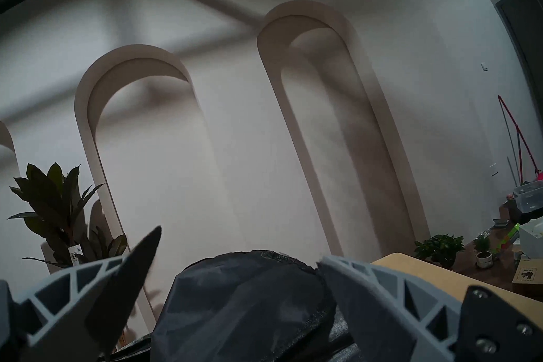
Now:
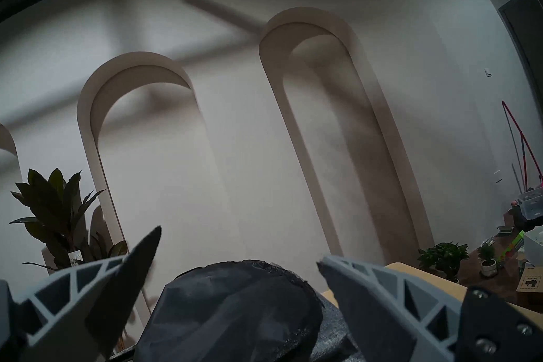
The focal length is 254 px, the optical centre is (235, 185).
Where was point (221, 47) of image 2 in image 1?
[219, 40]
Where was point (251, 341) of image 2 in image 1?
[271, 323]
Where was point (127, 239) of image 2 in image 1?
[126, 232]
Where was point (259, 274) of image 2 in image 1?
[269, 263]
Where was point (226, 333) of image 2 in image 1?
[245, 318]
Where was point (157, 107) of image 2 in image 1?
[155, 100]
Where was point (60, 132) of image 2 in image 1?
[58, 126]
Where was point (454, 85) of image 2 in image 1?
[451, 79]
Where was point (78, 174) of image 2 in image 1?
[76, 168]
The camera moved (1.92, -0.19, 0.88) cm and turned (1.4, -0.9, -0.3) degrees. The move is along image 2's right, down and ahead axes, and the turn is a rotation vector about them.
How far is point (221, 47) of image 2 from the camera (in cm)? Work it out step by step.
In image 1: (219, 40)
Lens distortion: small
Without the rotation = (219, 40) rotated by (-1.4, 0.9, 0.3) degrees = (224, 48)
Shift in x = 224 − 221 = 3 px, too small to triangulate
Depth ≈ 167.3 cm
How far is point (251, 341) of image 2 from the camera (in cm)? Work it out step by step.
In image 1: (271, 323)
Lens distortion: too large to triangulate
Depth ≈ 18.0 cm
